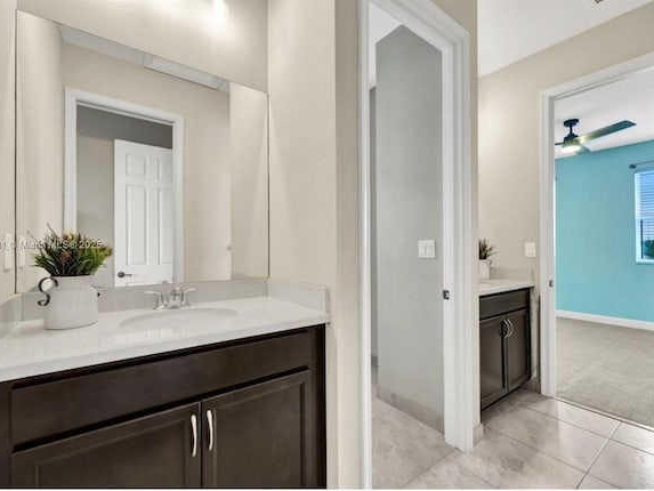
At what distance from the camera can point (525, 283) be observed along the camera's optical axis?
247 centimetres

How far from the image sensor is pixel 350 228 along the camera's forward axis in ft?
4.25

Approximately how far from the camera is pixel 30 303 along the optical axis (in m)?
1.10

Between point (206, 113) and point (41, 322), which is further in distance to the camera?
point (206, 113)

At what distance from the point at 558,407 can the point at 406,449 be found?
4.21ft

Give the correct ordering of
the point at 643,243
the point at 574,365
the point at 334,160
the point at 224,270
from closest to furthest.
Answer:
the point at 334,160 < the point at 224,270 < the point at 574,365 < the point at 643,243

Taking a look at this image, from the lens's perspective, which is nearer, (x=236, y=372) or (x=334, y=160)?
(x=236, y=372)

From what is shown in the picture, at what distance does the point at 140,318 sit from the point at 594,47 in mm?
3318

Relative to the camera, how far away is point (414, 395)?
6.97ft

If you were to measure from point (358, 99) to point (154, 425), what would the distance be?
1.34 m

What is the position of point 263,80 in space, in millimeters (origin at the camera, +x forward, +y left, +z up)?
(1699, 346, 887)

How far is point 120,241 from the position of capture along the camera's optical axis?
4.50ft

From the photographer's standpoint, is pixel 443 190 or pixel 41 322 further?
pixel 443 190

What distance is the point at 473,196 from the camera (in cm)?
182

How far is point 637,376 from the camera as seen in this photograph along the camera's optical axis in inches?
111

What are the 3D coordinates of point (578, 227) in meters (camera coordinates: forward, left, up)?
(5.14, -3.95, 0.28)

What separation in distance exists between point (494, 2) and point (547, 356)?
2509 millimetres

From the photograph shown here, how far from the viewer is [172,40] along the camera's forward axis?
1.42m

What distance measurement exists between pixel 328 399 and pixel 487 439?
124 cm

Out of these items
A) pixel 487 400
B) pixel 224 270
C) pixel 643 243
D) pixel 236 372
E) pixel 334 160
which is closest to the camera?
pixel 236 372

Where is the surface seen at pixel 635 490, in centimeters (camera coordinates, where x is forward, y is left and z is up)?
(150, -140, -112)

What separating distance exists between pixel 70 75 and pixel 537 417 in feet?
10.4

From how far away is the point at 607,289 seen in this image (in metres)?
4.87
